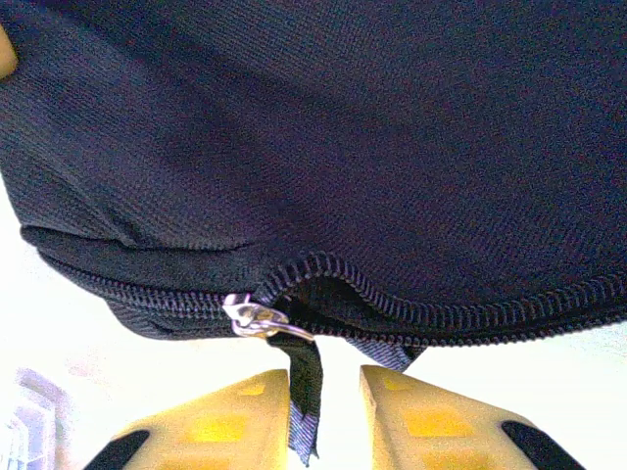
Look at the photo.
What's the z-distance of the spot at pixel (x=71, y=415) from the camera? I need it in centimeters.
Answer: 19.4 cm
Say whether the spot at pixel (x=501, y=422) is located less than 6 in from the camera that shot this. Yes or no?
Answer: Yes
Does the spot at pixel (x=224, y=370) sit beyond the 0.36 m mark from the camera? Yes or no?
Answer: No
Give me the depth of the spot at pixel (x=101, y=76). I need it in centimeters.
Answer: 10.8 cm
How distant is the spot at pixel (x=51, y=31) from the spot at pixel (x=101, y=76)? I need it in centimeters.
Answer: 2.1 cm
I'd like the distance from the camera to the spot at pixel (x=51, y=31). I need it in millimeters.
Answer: 110 mm
